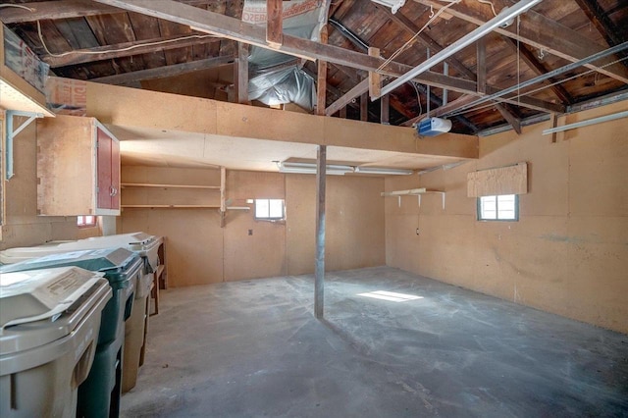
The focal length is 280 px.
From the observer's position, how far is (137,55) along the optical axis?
3.22 m

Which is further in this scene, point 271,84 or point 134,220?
point 134,220

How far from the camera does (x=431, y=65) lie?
2.20 m

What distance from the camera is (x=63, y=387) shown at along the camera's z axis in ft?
2.99

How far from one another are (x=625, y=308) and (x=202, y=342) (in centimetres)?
459

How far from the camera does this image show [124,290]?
159cm

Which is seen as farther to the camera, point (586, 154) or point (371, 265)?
point (371, 265)

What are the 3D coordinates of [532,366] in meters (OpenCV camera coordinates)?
(1.91, 1.37, 2.44)

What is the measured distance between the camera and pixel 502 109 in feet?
12.5

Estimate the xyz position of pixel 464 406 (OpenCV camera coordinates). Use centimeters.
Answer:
(105, 138, 195)

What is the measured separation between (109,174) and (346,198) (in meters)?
4.68

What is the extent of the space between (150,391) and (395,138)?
3.86 metres

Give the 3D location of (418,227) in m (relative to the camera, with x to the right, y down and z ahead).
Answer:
(2.22, 0.39, 5.92)

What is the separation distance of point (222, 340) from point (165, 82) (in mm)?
3952

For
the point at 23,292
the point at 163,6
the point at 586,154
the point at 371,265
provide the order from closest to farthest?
1. the point at 23,292
2. the point at 163,6
3. the point at 586,154
4. the point at 371,265

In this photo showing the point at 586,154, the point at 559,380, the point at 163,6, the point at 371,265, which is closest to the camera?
the point at 163,6

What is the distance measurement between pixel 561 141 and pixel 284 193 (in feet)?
14.8

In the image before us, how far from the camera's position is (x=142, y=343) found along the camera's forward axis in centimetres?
232

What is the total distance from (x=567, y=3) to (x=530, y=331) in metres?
3.35

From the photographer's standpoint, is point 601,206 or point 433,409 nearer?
point 433,409

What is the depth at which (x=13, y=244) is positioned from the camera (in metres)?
2.05

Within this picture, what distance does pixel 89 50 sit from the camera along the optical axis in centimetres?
263

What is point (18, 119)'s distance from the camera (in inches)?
81.4
